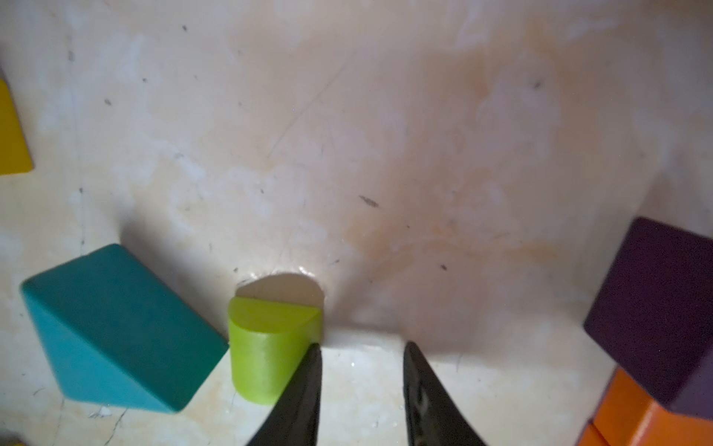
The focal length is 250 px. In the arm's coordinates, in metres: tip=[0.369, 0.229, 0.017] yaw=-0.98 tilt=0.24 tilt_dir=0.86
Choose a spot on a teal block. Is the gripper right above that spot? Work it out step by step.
Teal block: at (132, 350)
Going straight down, the gripper lands at: (360, 347)
Gap right in the picture: about -0.075 m
Gap up in the picture: about 0.012 m
Picture right, in the arm's axes = (cos(yaw), sin(yaw)) = (cos(-0.98), sin(-0.98)) = (0.557, -0.830)
Picture up, in the arm's axes = (-sin(yaw), cos(yaw)) = (0.830, 0.557)
Move = gap right * picture right + gap up * picture up = -0.075 * (0.557, -0.830) + 0.012 * (0.830, 0.557) = (-0.032, 0.069) m
Goal = tip + move = (0.369, 0.229) + (-0.032, 0.069) = (0.337, 0.298) m
Length of the move = sqrt((-0.032)^2 + 0.069^2) = 0.076 m
Lined up (within 0.02 m)? 0.076 >= 0.02, so no
